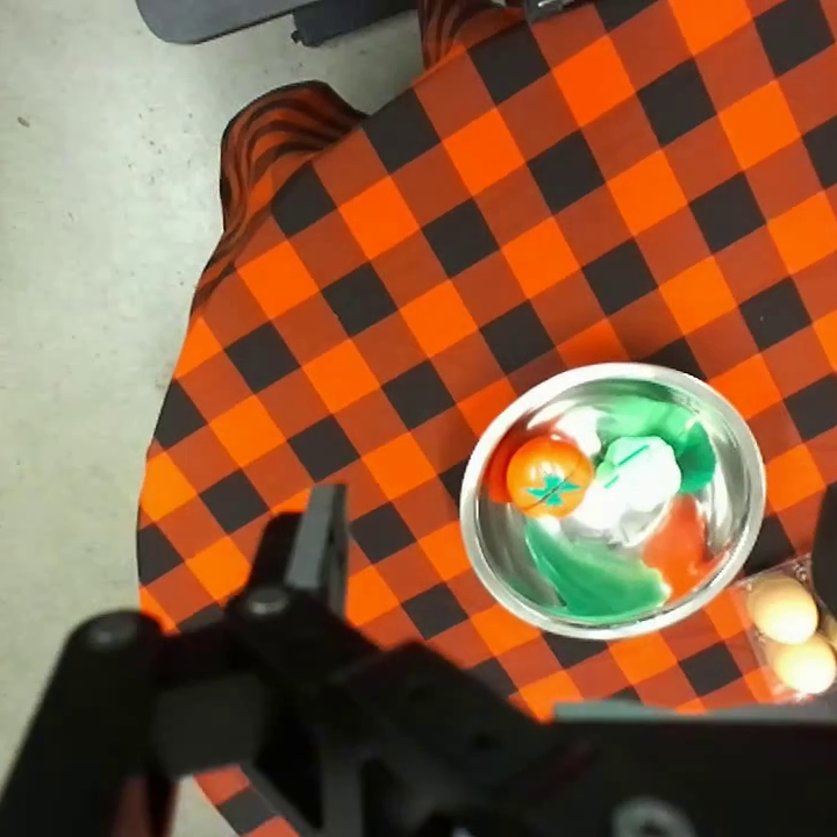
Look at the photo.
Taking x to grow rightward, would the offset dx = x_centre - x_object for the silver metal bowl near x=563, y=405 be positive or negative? negative
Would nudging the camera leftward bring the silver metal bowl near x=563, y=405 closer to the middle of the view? no
